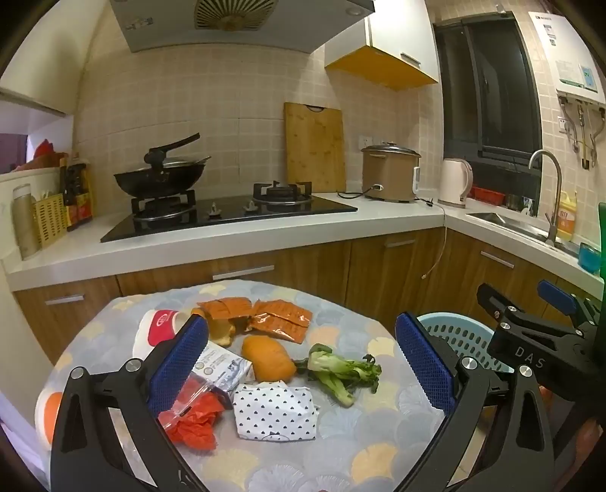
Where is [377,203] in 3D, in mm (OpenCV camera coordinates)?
(298, -189, 880)

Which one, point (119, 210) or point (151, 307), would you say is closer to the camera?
point (151, 307)

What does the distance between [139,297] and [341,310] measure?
409 mm

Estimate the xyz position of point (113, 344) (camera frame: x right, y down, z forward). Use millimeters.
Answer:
(-309, 153, 261)

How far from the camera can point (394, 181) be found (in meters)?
0.889

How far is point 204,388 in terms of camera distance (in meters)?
0.204

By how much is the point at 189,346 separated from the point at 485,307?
19.5 cm

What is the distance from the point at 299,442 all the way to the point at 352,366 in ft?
0.367

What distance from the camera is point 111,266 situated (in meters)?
0.361

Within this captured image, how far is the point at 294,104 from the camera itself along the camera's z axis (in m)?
0.954

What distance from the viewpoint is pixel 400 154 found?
84.4 centimetres

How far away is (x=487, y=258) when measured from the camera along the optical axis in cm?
62.9

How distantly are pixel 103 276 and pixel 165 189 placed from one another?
0.307 metres

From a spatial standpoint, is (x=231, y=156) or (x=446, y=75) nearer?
(x=231, y=156)

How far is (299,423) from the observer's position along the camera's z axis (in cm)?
19.2

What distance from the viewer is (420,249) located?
2.570ft

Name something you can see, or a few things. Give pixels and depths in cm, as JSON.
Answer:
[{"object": "green vegetable scrap", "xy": [340, 372], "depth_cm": 24.6}, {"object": "basket", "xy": [460, 340], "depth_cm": 44.4}, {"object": "printed carton", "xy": [223, 369], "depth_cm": 23.1}, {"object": "dotted white packet", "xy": [274, 411], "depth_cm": 19.9}, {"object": "patterned cloth", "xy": [340, 447], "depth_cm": 17.8}]

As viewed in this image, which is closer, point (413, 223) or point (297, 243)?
point (297, 243)
